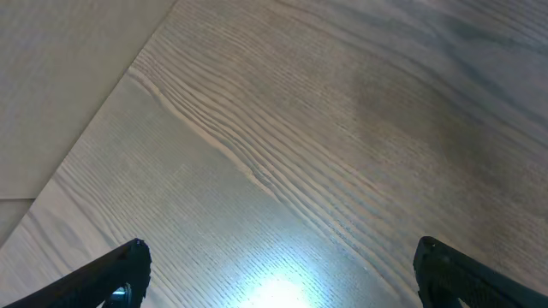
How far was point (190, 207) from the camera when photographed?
35.0cm

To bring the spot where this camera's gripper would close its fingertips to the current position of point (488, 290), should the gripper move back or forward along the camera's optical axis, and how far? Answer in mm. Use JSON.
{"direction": "back", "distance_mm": 32}

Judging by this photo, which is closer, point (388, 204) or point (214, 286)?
point (388, 204)

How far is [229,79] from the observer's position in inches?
14.32

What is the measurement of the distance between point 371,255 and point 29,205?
0.503 meters

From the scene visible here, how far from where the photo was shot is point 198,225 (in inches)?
13.52

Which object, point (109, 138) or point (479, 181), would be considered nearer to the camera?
point (479, 181)

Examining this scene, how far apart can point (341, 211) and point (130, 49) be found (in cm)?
37.4

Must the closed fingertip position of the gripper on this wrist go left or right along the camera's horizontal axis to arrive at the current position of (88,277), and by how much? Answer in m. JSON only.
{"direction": "left", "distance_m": 0.045}

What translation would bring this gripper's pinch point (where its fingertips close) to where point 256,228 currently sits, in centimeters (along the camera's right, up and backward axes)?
(-2.2, -5.3, -22.8)

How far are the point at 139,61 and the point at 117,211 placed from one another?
219 mm

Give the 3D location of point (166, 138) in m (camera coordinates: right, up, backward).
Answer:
(-0.148, 0.022, -0.375)

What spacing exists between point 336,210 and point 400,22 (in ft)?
0.742

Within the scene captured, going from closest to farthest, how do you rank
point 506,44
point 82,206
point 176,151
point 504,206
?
1. point 504,206
2. point 506,44
3. point 176,151
4. point 82,206

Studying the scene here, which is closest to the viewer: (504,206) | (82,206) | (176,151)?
(504,206)

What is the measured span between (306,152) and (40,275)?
0.419m

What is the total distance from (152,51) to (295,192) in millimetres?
293

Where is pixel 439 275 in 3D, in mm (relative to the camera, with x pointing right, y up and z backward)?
(48, -36, -81)

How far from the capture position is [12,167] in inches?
15.22

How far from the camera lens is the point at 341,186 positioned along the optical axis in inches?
12.06

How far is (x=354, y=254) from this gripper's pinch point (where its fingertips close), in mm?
225

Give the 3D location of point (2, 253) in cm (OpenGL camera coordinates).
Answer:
(-41.7, -15.1, -42.1)

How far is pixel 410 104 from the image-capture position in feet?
0.985

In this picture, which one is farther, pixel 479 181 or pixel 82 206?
pixel 82 206

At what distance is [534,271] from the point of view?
0.822 ft

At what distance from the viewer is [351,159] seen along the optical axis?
30.8 centimetres

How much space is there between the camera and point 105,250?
1.226 ft
